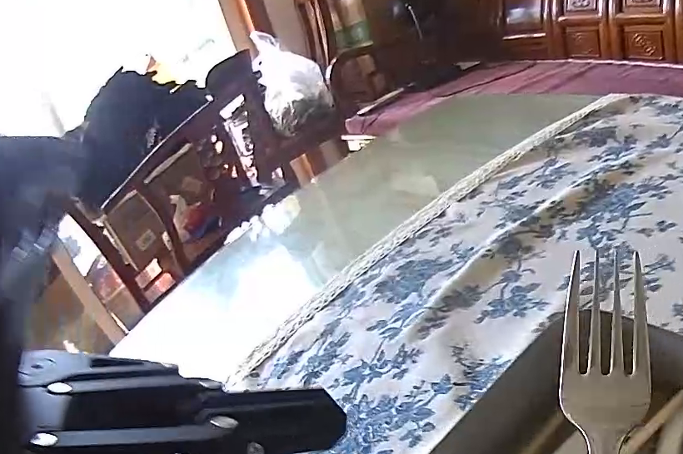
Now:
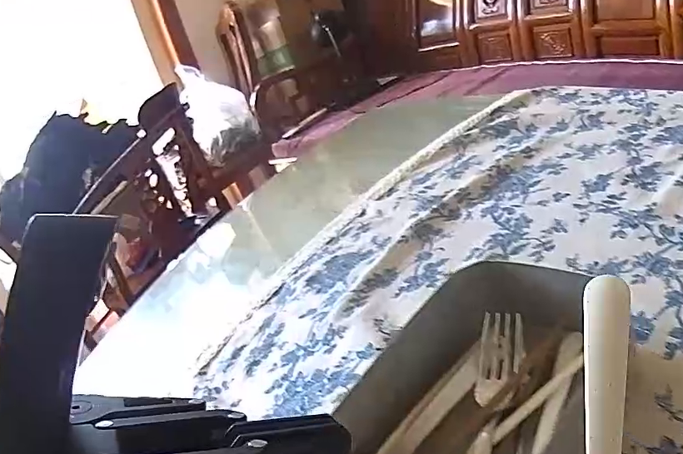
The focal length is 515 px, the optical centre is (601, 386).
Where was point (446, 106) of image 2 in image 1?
[531, 101]
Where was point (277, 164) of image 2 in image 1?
[350, 140]
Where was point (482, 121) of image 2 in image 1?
[576, 125]
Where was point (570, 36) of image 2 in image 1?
[662, 39]
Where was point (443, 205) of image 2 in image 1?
[534, 219]
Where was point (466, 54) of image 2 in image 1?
[552, 46]
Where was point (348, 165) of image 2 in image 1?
[426, 154]
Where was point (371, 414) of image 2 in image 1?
out of view
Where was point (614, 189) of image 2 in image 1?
out of view
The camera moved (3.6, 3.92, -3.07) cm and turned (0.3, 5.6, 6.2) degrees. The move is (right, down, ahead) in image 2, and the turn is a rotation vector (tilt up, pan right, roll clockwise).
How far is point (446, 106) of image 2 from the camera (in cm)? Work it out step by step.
Match in image 1: (531, 101)
Lens distortion: too large to triangulate
Estimated depth: about 73.9 cm
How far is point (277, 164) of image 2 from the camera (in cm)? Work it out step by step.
Match in image 1: (350, 140)
Lens distortion: too large to triangulate
Estimated depth: about 135.3 cm
